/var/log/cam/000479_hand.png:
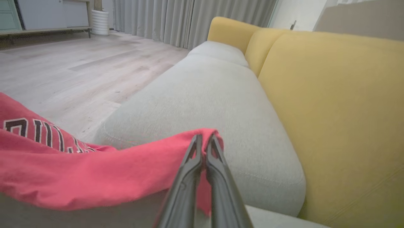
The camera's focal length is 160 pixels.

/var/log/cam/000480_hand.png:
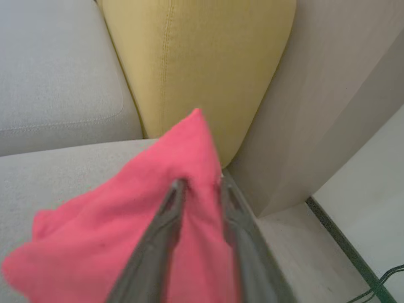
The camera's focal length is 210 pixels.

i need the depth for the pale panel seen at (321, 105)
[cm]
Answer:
About 44 centimetres.
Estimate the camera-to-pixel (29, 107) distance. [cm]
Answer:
44 centimetres or so.
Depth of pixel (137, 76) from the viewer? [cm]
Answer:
Depth: 55 centimetres.
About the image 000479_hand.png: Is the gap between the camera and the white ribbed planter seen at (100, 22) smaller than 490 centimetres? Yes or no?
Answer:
Yes.
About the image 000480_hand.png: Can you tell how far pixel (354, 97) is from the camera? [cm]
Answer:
It's 38 centimetres away.
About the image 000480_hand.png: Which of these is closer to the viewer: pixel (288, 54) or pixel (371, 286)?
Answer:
Pixel (288, 54) is closest.
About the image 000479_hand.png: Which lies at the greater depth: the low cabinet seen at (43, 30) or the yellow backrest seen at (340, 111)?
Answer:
The low cabinet is further away.
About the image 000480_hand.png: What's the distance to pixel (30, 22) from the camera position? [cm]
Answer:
Approximately 74 centimetres.
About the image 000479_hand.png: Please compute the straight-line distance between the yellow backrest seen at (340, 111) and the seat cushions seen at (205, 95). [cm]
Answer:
39 centimetres
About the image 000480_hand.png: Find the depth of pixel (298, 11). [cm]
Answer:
44 centimetres.
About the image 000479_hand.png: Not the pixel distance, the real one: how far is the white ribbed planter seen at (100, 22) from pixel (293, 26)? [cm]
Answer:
Somewhere around 289 centimetres.
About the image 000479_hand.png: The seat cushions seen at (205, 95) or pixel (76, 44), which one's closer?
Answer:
It's the seat cushions seen at (205, 95).
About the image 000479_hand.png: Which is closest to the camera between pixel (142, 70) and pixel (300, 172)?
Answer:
Should be pixel (300, 172).
